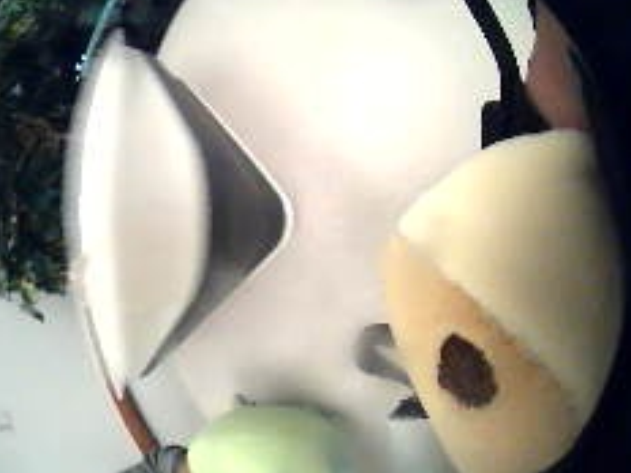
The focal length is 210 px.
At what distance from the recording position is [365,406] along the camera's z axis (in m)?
0.12

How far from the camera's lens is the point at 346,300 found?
132 mm

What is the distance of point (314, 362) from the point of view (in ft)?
0.47

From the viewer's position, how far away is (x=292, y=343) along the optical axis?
150 mm

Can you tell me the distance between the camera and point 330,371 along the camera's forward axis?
0.446ft

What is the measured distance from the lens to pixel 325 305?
0.454 feet
